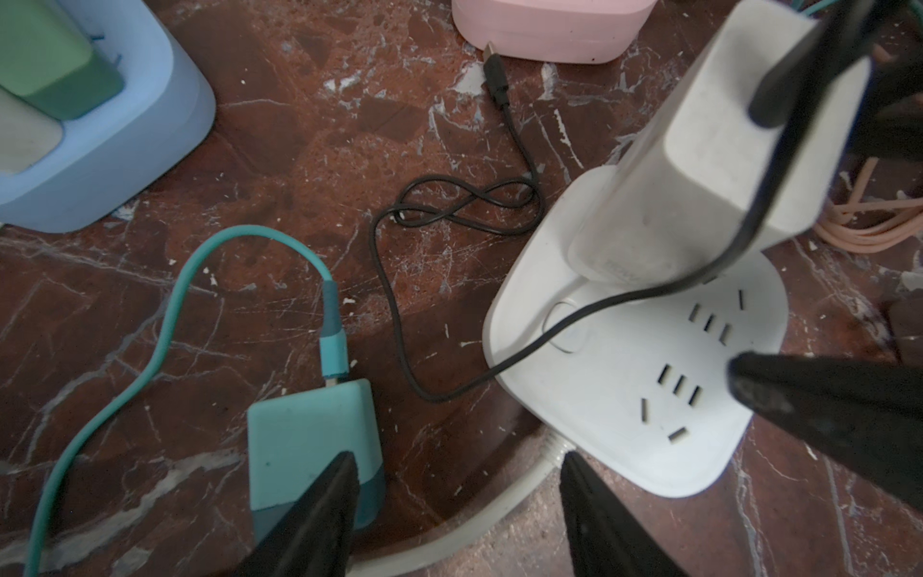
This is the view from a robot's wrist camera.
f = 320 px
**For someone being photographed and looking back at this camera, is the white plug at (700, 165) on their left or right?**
left

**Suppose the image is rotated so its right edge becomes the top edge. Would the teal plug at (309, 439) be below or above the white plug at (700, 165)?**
below

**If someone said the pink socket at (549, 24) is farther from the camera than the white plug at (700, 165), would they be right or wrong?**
right

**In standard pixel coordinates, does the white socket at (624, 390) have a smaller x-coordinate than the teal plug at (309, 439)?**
no

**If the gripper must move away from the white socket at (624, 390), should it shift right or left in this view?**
left

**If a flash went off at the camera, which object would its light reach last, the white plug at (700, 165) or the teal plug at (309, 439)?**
the teal plug

